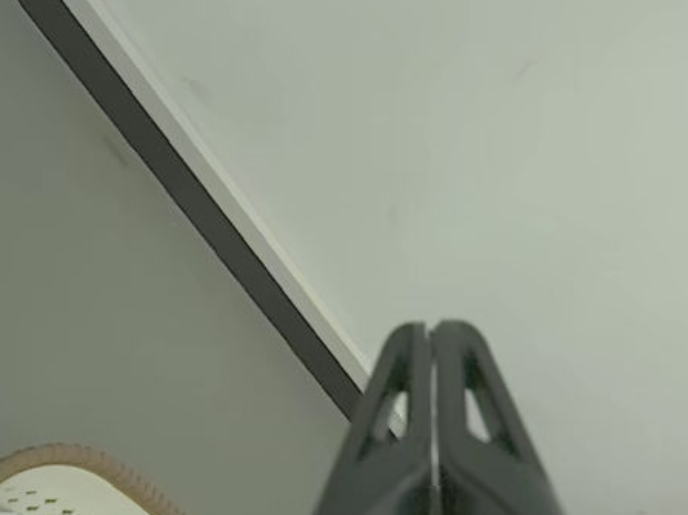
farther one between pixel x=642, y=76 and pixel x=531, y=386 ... Pixel x=531, y=386
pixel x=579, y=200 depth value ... 69 centimeters
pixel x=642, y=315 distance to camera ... 74 centimeters
